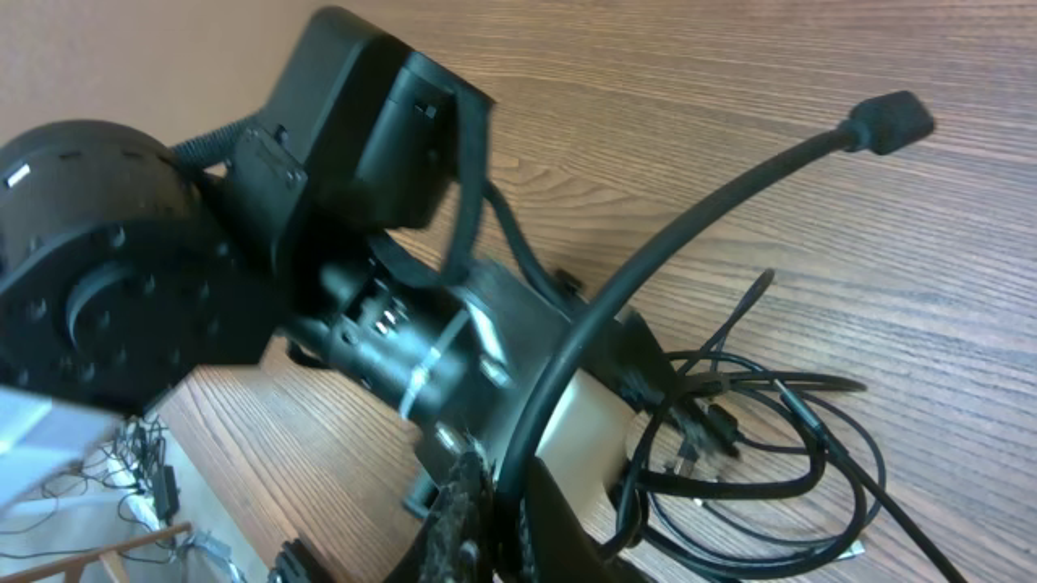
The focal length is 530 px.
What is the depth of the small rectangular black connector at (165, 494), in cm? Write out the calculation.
True size ≈ 24.1 cm
Edge pixels: (162, 467), (168, 522)
Size in pixels = √((168 − 162)² + (522 − 467)²) = 55 px
Distance from the camera = focal length × true size ÷ size in pixels = 530 × 24.1 ÷ 55 = 232.2 cm
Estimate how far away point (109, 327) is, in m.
0.137
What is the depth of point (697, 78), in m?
0.454
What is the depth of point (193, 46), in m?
0.698
